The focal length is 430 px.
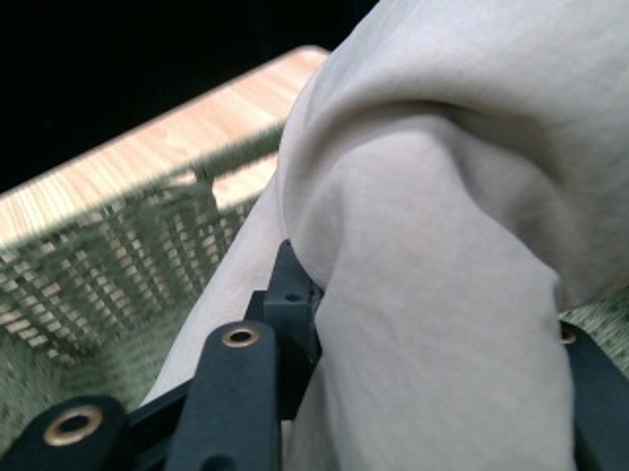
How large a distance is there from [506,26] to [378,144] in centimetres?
2.6

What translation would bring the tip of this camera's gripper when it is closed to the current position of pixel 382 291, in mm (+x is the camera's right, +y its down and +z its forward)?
(-4, 2, -46)

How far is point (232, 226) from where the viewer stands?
1.030ft

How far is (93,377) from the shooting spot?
306 mm

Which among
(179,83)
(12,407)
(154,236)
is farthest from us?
(179,83)

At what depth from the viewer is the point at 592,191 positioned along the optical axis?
0.213 feet

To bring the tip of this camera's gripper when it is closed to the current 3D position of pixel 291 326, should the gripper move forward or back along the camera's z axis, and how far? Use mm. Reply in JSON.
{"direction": "back", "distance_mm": 26}

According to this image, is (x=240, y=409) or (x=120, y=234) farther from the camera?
(x=120, y=234)

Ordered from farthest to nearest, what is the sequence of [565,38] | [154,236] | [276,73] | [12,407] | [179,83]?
[179,83] → [276,73] → [154,236] → [12,407] → [565,38]

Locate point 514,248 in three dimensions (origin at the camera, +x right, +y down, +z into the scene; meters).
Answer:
(0.031, 0.002, 0.065)

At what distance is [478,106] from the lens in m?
0.07

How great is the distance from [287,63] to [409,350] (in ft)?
1.89

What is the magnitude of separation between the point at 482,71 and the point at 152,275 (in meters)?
0.28

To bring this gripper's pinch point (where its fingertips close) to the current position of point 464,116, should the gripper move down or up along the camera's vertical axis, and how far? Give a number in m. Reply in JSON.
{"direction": "up", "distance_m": 0.026}

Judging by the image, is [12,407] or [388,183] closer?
[388,183]

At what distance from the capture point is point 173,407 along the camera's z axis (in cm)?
7.3

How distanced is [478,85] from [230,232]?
268 millimetres

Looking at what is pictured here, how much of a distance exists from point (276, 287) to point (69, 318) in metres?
0.25

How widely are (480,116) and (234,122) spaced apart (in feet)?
1.52

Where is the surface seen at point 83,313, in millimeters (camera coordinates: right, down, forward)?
(-153, 51, 289)

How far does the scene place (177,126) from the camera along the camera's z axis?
0.51 metres

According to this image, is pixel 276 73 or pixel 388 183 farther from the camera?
pixel 276 73

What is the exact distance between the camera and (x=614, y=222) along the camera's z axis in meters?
0.07

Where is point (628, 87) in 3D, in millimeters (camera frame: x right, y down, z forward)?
(44, -21, 58)

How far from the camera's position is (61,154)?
1054 mm

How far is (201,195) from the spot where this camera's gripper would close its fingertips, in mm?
193

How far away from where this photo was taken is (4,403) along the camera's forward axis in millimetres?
230
